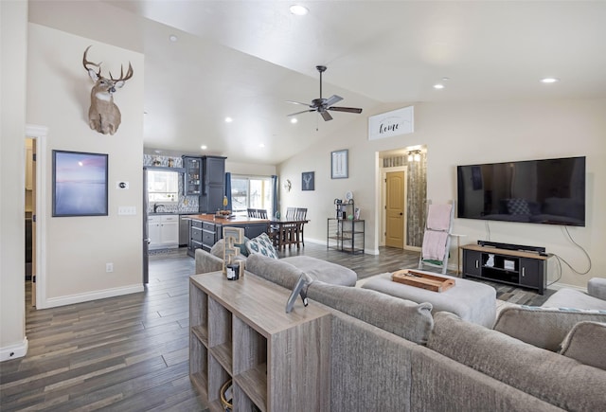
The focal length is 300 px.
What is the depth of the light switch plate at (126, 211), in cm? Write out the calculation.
Edge pixels: (117, 210), (136, 210)
True size ≈ 24.9 cm
Size in the image = 136 − 117 = 19 px
Distance = focal length × true size ÷ size in the image = 300 × 24.9 ÷ 19 = 393.2 cm
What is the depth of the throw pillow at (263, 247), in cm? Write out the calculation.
Edge pixels: (263, 232), (275, 259)
True size ≈ 32.1 cm
Size in the image = √((275 − 263)² + (259 − 232)²) = 30 px
Distance = focal length × true size ÷ size in the image = 300 × 32.1 ÷ 30 = 321.0 cm
